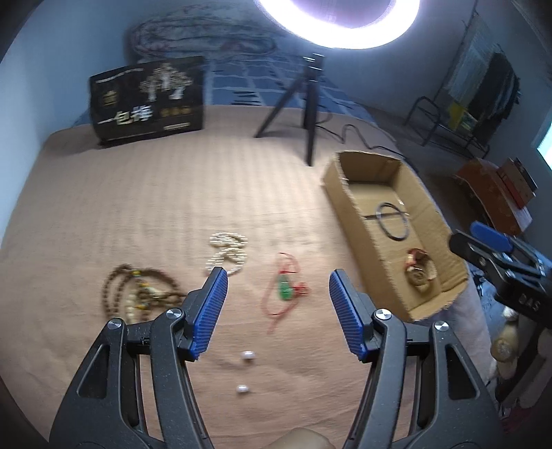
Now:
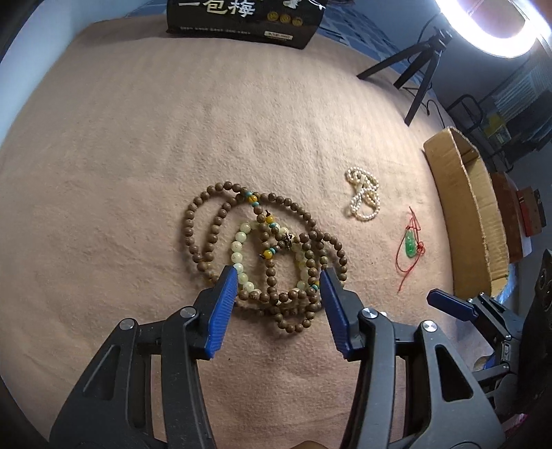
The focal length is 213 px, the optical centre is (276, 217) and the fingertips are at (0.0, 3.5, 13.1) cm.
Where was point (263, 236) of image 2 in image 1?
[141, 295]
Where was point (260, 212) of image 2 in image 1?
[139, 280]
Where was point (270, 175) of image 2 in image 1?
[151, 254]
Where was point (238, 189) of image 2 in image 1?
[130, 267]
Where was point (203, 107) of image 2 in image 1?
[116, 211]
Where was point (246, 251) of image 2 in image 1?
[135, 305]
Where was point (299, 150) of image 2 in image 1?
[173, 230]
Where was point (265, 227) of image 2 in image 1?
[143, 290]
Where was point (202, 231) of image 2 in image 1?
[113, 294]
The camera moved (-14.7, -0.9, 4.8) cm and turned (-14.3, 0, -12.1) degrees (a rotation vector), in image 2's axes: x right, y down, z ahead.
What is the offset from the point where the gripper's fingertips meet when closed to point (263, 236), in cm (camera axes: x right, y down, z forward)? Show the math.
Same point in image 1: (141, 295)
Lens distortion: too large to triangulate
Depth by eye ≈ 14.7 cm
Right of the camera = (x − centre x) × depth / focal length = (263 − 276) × 14.7 / 213 = -0.9 cm
Down from the camera = (y − centre y) × depth / focal length = (236 − 217) × 14.7 / 213 = 1.3 cm
Offset = (right, down, depth) − fingertips = (-0.9, 1.3, 14.7) − (0.0, 3.5, 13.1) = (-0.9, -2.2, 1.6) cm
Between the fingers? no
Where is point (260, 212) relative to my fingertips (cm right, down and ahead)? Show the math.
Same point in image 1: (139, 280)
Lens distortion: too large to triangulate
Depth by eye ≈ 15.1 cm
Right of the camera = (x − centre x) × depth / focal length = (260 − 276) × 15.1 / 213 = -1.1 cm
Down from the camera = (y − centre y) × depth / focal length = (212 − 217) × 15.1 / 213 = -0.4 cm
Offset = (right, down, depth) − fingertips = (-1.1, -0.4, 15.1) − (0.0, 3.5, 13.1) = (-1.1, -3.9, 2.0) cm
Between the fingers? no
